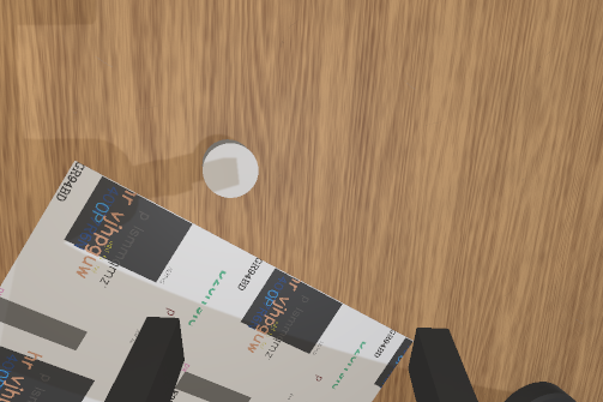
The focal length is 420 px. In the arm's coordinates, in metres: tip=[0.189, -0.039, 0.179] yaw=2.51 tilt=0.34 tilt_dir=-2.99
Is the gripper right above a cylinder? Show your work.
Cylinder: pixel (229, 168)
Where the gripper would land: (236, 193)
Error right in the image ≈ -0.007 m
Error up in the image ≈ 0.021 m
Image right, in the arm's axes = (cos(yaw), sin(yaw)) = (cos(2.51), sin(2.51)) = (-0.807, 0.590)
Image up, in the arm's axes = (-sin(yaw), cos(yaw)) = (-0.590, -0.807)
Move = error right × image right + error up × image up = -0.007 × (-0.807, 0.590) + 0.021 × (-0.590, -0.807) = (-0.007, -0.021) m
Target = tip + move = (0.189, -0.039) + (-0.007, -0.021) = (0.182, -0.060) m
Distance to move = √((-0.007)² + (-0.021)²) = 0.022 m
Lined up (within 0.02 m)? 0.022 ≥ 0.02, so no
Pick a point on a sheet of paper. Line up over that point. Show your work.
Sheet of paper: pixel (160, 269)
Where the gripper would land: (236, 193)
Error right in the image ≈ -0.053 m
Error up in the image ≈ -0.055 m
Image right, in the arm's axes = (cos(yaw), sin(yaw)) = (cos(2.51), sin(2.51)) = (-0.807, 0.590)
Image up, in the arm's axes = (-sin(yaw), cos(yaw)) = (-0.590, -0.807)
Move = error right × image right + error up × image up = -0.053 × (-0.807, 0.590) + (-0.055) × (-0.590, -0.807) = (0.075, 0.013) m
Target = tip + move = (0.189, -0.039) + (0.075, 0.013) = (0.264, -0.026) m
Distance to move = √(0.075² + 0.013²) = 0.076 m
Already lined up (within 0.02 m)? 0.076 ≥ 0.02, so no
